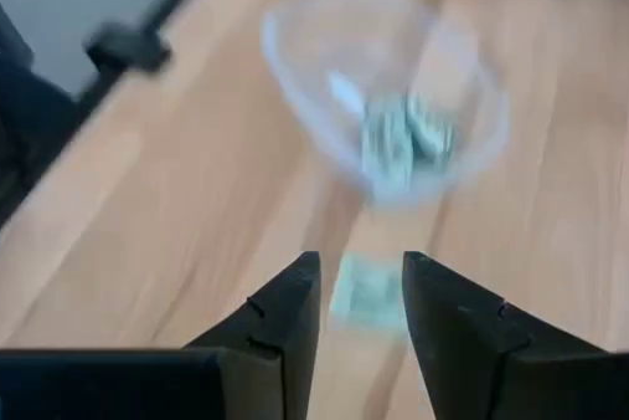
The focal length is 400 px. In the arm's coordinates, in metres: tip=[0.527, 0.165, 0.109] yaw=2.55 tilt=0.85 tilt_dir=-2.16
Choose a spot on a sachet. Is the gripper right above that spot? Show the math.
Sachet: pixel (365, 298)
Going straight down, the gripper lands at: (343, 335)
Offset right in the picture ≈ 0.012 m
Offset up in the picture ≈ 0.018 m
Picture right, in the arm's axes = (cos(yaw), sin(yaw)) = (cos(2.55), sin(2.55)) = (-0.830, 0.558)
Picture up, in the arm's axes = (-sin(yaw), cos(yaw)) = (-0.558, -0.830)
Move = offset right × picture right + offset up × picture up = 0.012 × (-0.830, 0.558) + 0.018 × (-0.558, -0.830) = (-0.020, -0.008) m
New position = tip + move = (0.527, 0.165) + (-0.020, -0.008) = (0.507, 0.157) m
Distance to move = √((-0.020)² + (-0.008)²) = 0.022 m
Lined up (within 0.02 m)? 0.022 ≥ 0.02, so no
